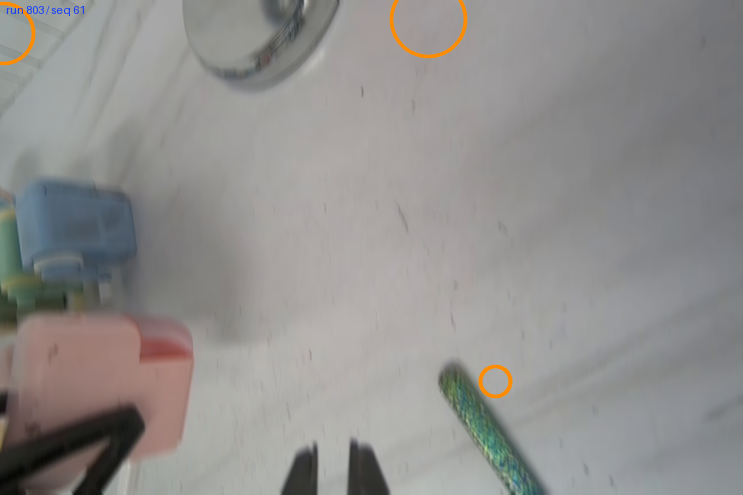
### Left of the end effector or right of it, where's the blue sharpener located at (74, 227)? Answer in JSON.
{"value": "left"}

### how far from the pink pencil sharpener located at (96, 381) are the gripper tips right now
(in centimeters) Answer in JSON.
{"value_cm": 15.5}

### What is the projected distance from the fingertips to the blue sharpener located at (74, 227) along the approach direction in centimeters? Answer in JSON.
{"value_cm": 23.7}

